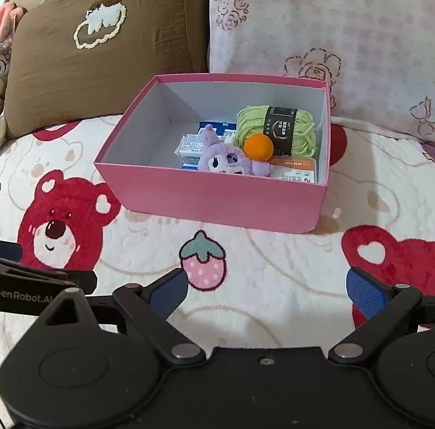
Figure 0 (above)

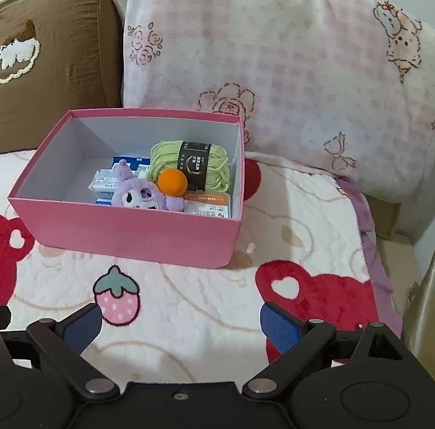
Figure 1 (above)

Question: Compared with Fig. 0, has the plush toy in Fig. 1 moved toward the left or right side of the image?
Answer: Left

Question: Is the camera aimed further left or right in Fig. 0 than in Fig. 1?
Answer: Left

